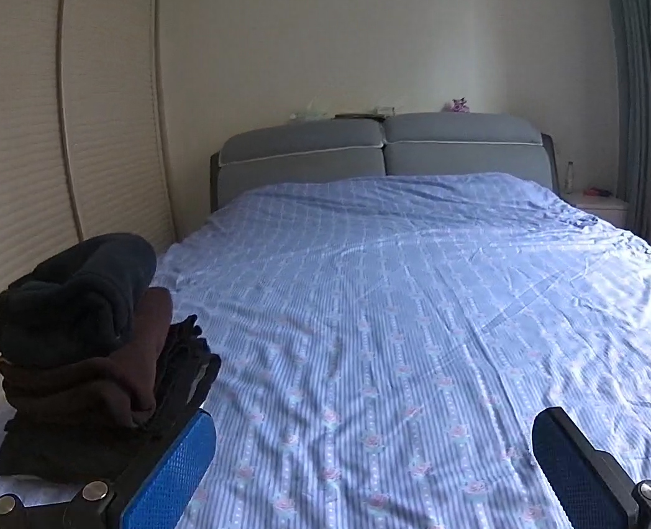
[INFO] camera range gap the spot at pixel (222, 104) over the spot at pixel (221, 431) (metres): 1.69
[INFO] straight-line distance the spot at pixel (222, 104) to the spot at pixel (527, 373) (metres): 2.22
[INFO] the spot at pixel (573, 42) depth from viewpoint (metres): 1.71
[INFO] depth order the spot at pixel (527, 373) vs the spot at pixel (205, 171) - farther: spot at pixel (205, 171)
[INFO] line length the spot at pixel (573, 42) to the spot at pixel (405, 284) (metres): 2.20
